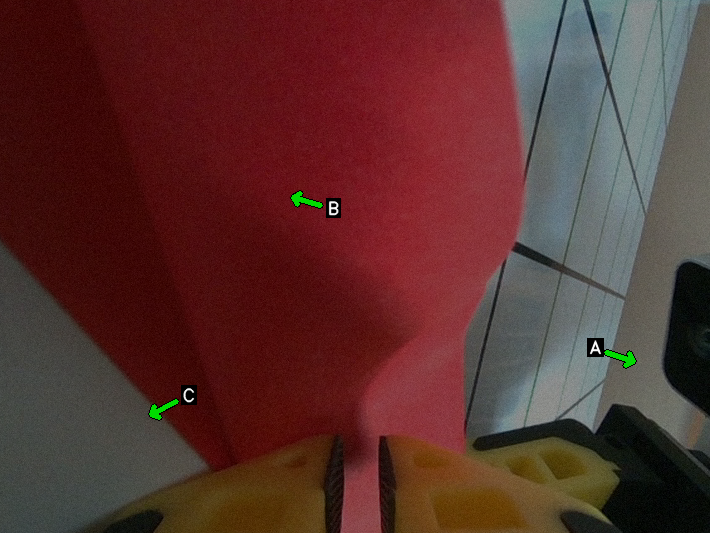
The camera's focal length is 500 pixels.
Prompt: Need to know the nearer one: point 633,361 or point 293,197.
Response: point 293,197

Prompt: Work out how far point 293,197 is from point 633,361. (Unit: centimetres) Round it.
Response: 70 cm

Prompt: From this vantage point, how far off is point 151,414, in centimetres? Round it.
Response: 7 cm

